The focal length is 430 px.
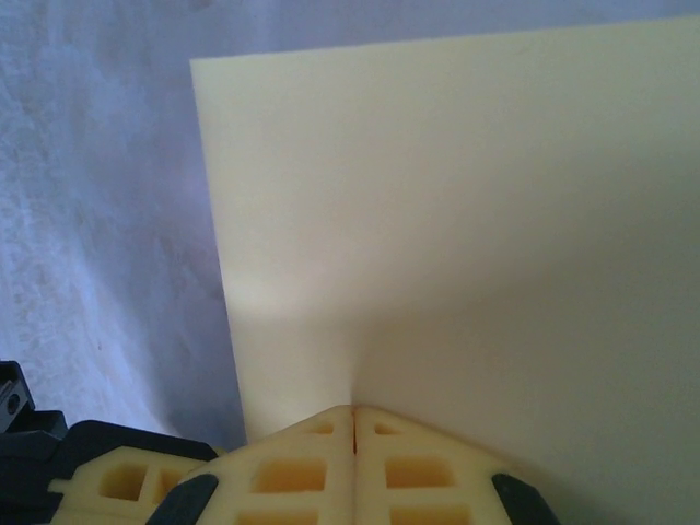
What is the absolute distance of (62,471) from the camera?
0.103 metres

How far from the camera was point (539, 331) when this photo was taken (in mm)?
62

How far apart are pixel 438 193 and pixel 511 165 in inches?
0.47

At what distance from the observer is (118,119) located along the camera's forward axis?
0.160m

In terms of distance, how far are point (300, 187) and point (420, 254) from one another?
0.030m

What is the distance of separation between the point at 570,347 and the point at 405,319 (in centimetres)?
2.7

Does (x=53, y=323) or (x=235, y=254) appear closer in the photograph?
(x=235, y=254)

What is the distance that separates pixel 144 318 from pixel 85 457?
0.237 ft

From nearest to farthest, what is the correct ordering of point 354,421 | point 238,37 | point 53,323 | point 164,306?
point 354,421
point 238,37
point 164,306
point 53,323

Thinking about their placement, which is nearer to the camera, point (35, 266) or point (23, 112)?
point (23, 112)

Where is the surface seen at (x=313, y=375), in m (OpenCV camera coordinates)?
(-0.008, 0.025, 0.097)

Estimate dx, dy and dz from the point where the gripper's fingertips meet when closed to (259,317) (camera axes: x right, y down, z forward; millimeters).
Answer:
(-23, -23, 13)

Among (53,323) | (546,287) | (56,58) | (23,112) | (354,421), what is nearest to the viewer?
(546,287)

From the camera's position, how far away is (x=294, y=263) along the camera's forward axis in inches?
3.66

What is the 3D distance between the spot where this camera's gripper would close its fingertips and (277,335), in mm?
28

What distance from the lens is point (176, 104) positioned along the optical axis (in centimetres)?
12.8

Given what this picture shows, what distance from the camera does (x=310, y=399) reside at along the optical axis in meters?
0.100

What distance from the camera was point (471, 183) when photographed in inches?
2.50

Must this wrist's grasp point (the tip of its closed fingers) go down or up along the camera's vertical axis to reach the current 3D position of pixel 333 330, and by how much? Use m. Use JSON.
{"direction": "up", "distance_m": 0.022}

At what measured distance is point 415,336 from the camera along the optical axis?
0.250 feet

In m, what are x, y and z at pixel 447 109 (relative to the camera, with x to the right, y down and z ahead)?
(0.014, -0.023, 0.064)

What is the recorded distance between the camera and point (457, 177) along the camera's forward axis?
0.065 metres

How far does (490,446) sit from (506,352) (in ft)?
0.059

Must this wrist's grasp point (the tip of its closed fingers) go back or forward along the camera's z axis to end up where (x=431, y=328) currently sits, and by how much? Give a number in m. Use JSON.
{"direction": "back", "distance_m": 0.020}

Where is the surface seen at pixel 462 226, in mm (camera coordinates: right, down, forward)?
(17, -6, 66)

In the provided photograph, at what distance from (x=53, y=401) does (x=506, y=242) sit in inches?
15.41

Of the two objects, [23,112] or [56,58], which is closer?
[56,58]
